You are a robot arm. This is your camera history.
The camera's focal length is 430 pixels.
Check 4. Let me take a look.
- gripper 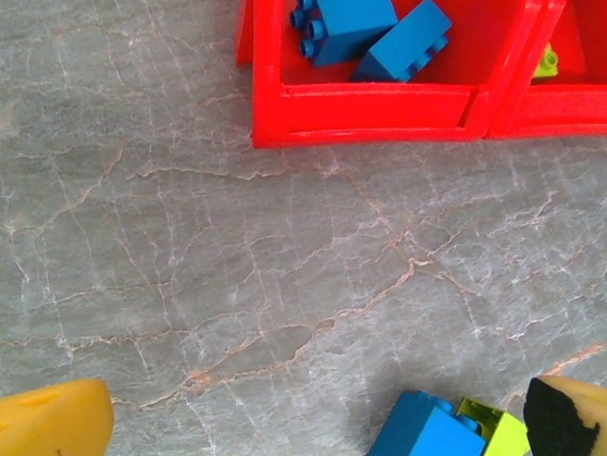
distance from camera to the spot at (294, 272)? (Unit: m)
0.215 meters

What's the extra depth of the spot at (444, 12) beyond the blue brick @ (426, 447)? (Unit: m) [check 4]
0.042 meters

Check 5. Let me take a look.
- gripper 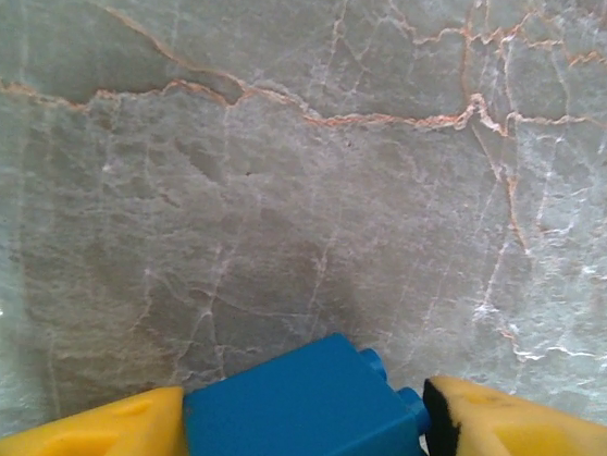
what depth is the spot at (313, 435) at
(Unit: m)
0.072 meters

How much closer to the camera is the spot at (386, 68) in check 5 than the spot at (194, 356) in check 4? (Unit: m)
0.107 meters

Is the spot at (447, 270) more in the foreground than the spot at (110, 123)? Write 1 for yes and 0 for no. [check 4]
0

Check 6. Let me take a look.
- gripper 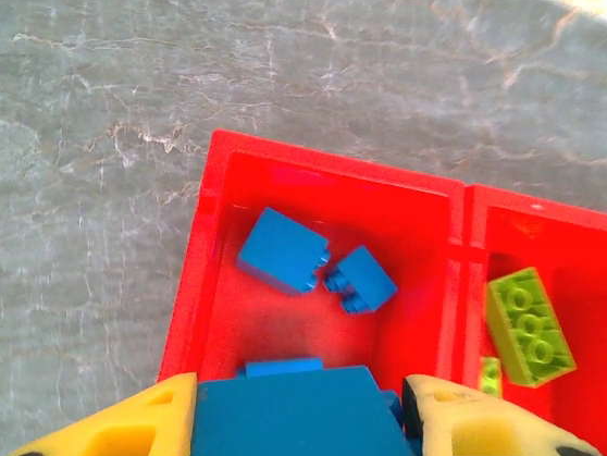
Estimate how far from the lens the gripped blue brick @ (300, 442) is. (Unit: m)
0.070 meters

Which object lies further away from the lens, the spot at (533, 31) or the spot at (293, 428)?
the spot at (533, 31)

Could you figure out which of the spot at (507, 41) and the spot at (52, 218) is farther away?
the spot at (507, 41)

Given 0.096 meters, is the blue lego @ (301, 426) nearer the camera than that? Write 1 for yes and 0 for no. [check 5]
1

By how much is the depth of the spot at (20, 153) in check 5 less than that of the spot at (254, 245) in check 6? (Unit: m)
0.149 meters

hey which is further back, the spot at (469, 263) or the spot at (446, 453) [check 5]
the spot at (469, 263)

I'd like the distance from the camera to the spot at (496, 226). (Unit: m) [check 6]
0.222 meters

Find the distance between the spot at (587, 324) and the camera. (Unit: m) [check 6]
0.250 meters

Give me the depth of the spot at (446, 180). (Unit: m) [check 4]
0.245 meters

